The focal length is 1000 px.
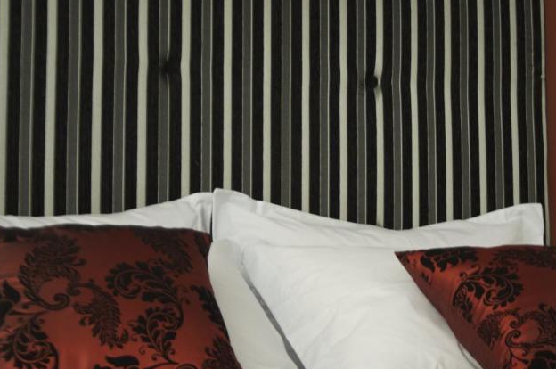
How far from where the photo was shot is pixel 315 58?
2619mm

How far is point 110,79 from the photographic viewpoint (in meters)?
2.42

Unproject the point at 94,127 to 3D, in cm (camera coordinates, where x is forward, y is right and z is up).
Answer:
(238, -43, 13)

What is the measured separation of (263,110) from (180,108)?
0.21m

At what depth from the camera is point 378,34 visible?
269 centimetres

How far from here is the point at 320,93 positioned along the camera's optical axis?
2614mm

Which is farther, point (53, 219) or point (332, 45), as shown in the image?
point (332, 45)

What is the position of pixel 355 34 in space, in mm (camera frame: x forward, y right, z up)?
(2667, 208, 401)

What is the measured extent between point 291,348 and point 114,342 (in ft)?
2.00

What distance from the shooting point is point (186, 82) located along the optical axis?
249 cm

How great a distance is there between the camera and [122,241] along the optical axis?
67.8 inches

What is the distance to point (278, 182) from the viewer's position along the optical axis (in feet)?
8.34

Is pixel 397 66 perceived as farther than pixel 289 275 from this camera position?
Yes

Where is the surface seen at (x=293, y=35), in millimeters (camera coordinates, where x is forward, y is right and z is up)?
(2598, 41, 388)

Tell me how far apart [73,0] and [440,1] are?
1.00 meters

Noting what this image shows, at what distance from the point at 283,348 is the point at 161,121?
2.42ft

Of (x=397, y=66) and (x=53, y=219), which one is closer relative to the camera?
(x=53, y=219)

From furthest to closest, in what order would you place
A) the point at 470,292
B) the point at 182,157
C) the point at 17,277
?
the point at 182,157
the point at 470,292
the point at 17,277

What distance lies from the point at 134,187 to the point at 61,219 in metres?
0.27

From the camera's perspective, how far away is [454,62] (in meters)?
2.76

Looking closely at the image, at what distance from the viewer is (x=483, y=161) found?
2.73 metres

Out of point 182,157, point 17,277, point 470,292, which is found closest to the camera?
point 17,277

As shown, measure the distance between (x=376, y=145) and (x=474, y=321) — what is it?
0.87 m
